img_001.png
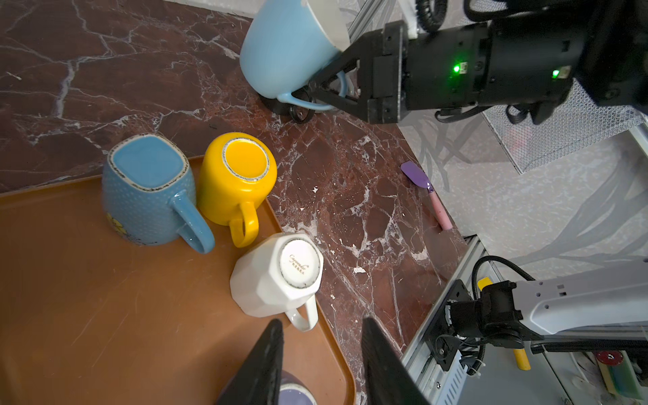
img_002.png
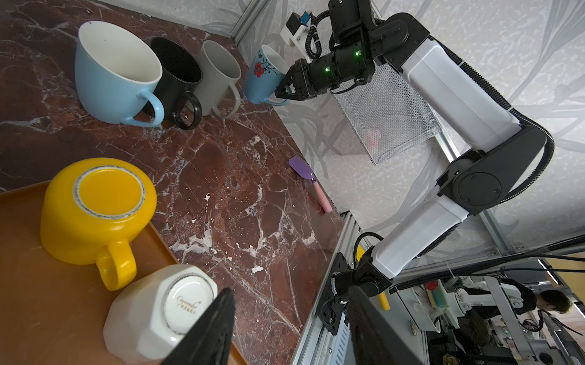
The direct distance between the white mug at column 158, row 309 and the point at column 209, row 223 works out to 19.5 centimeters.
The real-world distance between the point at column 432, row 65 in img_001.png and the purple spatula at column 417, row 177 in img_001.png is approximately 47.2 centimeters.
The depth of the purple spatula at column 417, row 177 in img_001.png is 61.4 centimeters.
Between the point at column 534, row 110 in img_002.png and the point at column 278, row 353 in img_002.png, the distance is 76.5 centimeters.
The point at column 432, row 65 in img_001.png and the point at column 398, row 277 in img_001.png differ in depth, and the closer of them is the point at column 432, row 65 in img_001.png.
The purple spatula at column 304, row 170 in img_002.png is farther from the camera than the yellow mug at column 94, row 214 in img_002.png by 47.0 centimeters.
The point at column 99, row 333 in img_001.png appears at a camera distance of 21.2 centimeters.
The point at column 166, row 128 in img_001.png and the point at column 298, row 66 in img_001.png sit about 21.8 centimeters from each other.
